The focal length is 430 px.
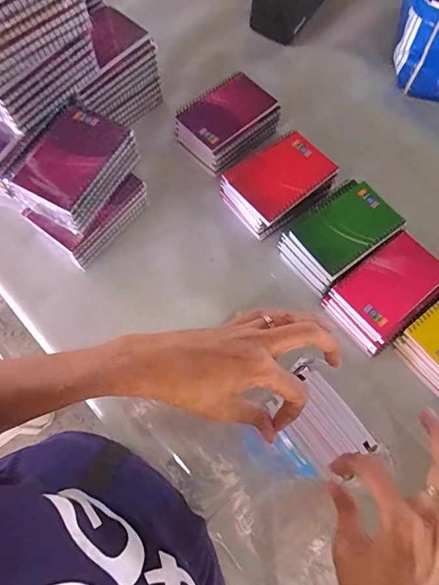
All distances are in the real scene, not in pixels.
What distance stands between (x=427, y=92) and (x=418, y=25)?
9.7 cm

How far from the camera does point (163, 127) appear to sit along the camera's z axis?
24.66 inches

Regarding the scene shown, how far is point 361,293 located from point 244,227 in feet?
0.578

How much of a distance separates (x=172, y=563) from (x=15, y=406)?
162 mm

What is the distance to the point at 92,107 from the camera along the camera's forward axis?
1.785ft

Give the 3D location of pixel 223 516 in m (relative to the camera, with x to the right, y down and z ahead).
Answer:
(0.005, 0.247, 0.469)

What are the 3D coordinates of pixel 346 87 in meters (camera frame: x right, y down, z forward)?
(0.197, -0.317, 0.659)

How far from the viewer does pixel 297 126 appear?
2.069 feet

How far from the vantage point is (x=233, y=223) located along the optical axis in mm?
579

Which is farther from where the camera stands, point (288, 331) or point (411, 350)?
point (411, 350)

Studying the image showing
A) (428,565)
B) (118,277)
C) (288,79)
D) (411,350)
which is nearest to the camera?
(428,565)

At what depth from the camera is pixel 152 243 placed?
1.858 feet

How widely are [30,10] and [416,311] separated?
0.511 m

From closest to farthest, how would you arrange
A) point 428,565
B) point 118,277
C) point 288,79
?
1. point 428,565
2. point 118,277
3. point 288,79

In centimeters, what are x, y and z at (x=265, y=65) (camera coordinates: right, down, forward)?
(7.0, -34.7, 65.2)

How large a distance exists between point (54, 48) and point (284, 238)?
1.088ft

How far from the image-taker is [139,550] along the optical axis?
1.001 ft

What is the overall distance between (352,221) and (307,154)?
108mm

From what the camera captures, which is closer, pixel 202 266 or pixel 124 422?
pixel 124 422

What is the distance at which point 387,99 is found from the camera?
65.8cm

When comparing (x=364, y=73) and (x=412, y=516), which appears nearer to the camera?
(x=412, y=516)

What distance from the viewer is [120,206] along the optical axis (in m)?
0.534

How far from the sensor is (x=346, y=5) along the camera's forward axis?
71.3 cm
